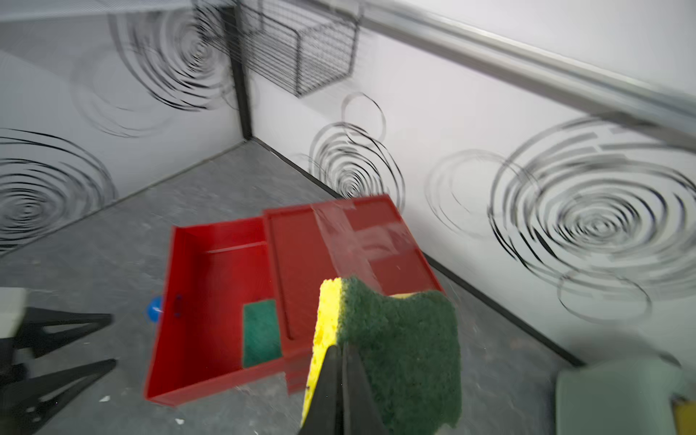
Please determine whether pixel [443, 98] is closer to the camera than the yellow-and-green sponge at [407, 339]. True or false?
False.

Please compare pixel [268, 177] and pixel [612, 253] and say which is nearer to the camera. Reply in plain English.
Between pixel [268, 177] and pixel [612, 253], the one closer to the camera is pixel [612, 253].

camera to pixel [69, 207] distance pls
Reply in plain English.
The camera is separated from pixel [69, 207] by 57.4 centimetres.

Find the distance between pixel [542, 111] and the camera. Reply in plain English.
From where the picture was taken, pixel [542, 111] is about 38.0 centimetres away.

